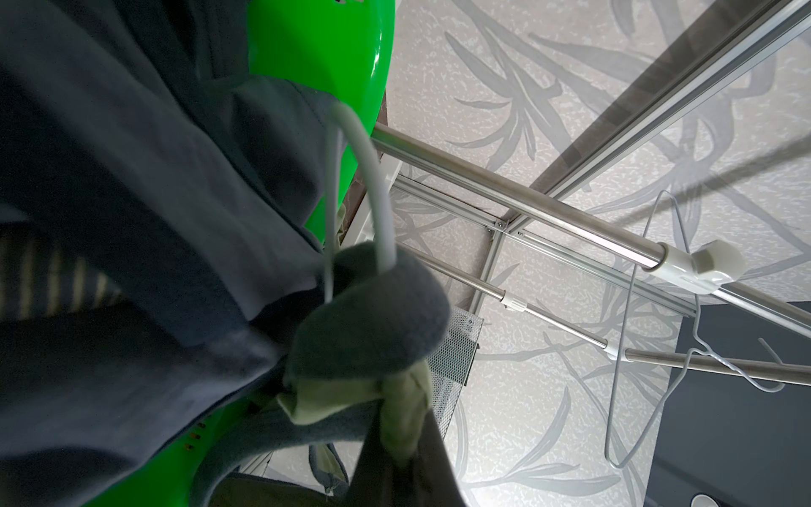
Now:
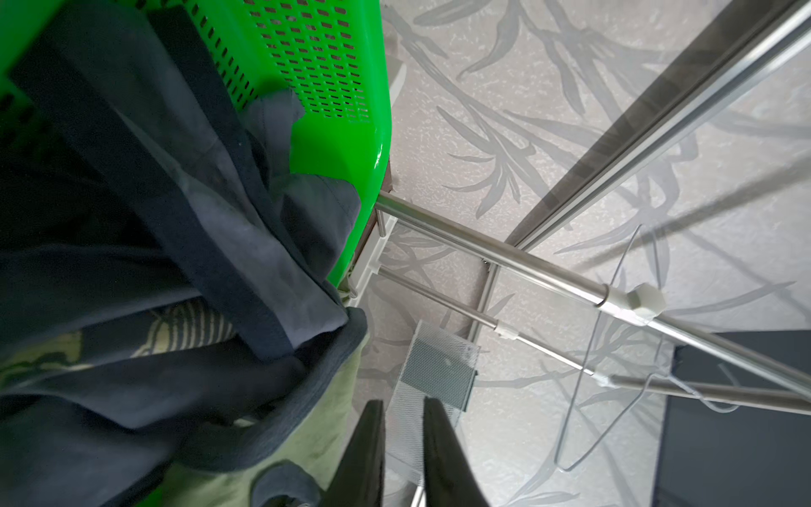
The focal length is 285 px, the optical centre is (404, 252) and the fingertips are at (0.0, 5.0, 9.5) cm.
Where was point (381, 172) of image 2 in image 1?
[379, 88]
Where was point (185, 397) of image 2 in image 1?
out of view
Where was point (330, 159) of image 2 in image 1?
[308, 64]
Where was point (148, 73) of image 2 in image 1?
out of view
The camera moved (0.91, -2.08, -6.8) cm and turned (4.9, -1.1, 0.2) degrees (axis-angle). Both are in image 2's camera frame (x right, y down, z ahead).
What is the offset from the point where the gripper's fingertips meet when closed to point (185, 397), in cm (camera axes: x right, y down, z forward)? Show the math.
In image 1: out of view, so can't triangulate
Estimated depth ~ 12.3 cm
Right of the camera ~ -9.5 cm
Down from the camera ~ 5.9 cm
From the fingertips = (right, down, depth) - fingertips = (-9.5, 5.9, 12.3) - (0.0, 5.0, 9.5) = (-9.5, 0.9, 2.8) cm
Would closing now pinch that exact spot? no
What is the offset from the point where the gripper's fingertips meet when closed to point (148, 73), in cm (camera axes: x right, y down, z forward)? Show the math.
In image 1: out of view, so can't triangulate
Estimated depth ~ 12.5 cm
Right of the camera ~ -11.3 cm
Down from the camera ~ -7.4 cm
From the fingertips = (right, down, depth) - fingertips = (-11.3, -7.4, 12.5) - (0.0, 5.0, 9.5) = (-11.3, -12.4, 3.0) cm
Would closing now pinch that exact spot? no
